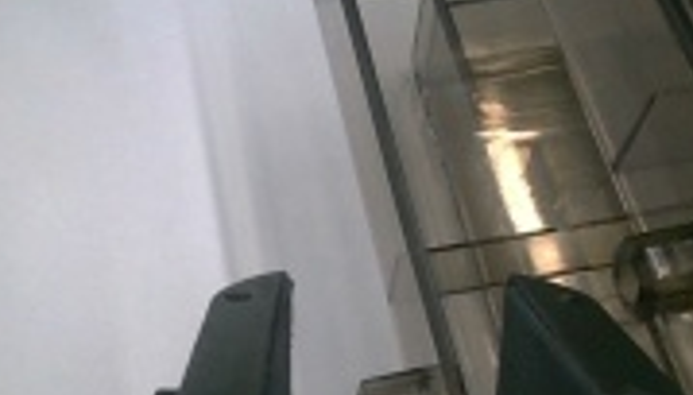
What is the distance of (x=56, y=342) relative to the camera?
0.607ft

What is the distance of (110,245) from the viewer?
7.78 inches

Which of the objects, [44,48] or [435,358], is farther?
[44,48]

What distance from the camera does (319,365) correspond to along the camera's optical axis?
183mm

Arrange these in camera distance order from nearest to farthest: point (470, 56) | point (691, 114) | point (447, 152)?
1. point (691, 114)
2. point (470, 56)
3. point (447, 152)

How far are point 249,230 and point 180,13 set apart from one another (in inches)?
2.79

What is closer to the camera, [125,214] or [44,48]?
[125,214]

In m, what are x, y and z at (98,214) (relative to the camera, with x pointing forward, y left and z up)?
(0.202, 0.060, -0.004)

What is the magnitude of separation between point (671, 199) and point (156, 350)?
4.63 inches

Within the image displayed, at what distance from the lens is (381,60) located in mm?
227

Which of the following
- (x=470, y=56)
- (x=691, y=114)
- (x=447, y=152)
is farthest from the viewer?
(x=447, y=152)

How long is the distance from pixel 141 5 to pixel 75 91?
32mm

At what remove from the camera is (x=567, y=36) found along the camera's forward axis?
13.3cm

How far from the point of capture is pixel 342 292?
0.632 ft

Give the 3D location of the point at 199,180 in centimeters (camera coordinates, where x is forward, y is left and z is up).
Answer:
(20.8, 3.6, 0.4)

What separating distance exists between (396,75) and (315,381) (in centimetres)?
8.6

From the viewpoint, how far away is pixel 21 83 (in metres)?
0.222

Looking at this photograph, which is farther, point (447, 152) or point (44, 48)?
point (44, 48)

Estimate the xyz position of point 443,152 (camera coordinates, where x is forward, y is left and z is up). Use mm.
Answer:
(208, -23, 10)

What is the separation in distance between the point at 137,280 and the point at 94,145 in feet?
0.133

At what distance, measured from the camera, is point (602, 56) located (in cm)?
12.2

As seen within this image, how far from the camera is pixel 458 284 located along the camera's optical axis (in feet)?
0.628
